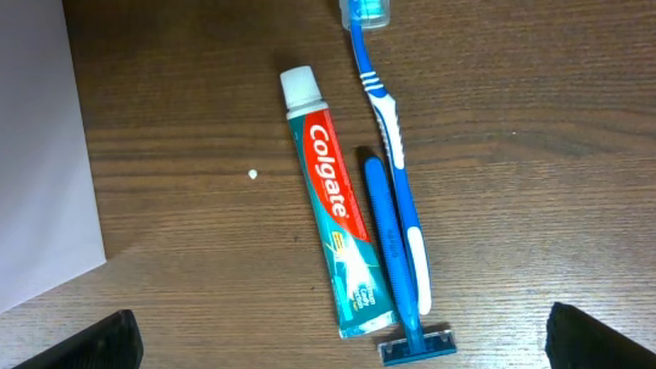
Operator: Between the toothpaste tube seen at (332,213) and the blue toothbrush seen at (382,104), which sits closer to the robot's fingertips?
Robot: The toothpaste tube
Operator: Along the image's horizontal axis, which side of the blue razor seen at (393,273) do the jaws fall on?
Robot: Left
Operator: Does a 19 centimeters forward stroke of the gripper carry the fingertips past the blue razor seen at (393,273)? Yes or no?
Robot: Yes
